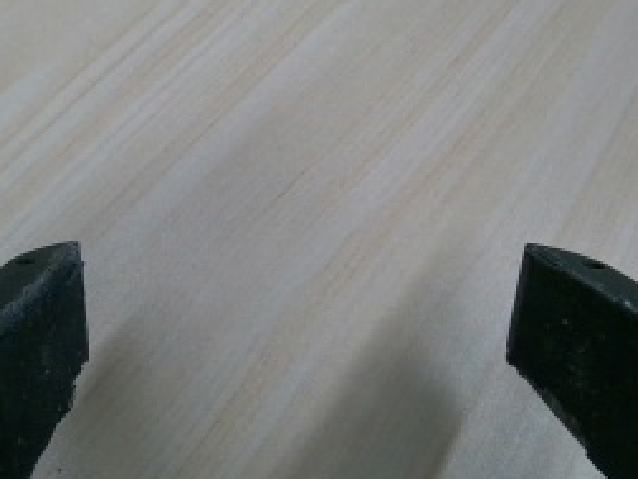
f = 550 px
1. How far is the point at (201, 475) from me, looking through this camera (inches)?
4.2 in
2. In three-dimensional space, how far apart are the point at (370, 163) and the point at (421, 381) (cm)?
5.6 cm
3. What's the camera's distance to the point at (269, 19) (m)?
0.160 m
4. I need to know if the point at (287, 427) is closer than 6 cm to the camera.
No
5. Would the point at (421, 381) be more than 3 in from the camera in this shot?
Yes
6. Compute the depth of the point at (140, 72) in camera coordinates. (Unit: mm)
144 mm
